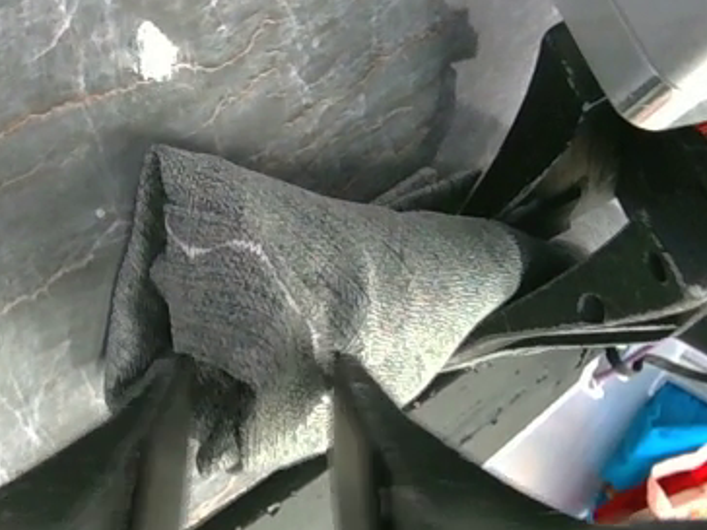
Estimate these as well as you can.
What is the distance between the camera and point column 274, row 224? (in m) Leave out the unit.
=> 0.161
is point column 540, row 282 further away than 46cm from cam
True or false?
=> False.
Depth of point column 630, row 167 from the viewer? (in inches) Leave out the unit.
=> 8.1
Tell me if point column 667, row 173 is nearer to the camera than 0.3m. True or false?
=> True.
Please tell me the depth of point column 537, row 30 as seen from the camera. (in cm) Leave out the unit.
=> 25.3
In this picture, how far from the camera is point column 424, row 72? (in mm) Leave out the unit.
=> 216
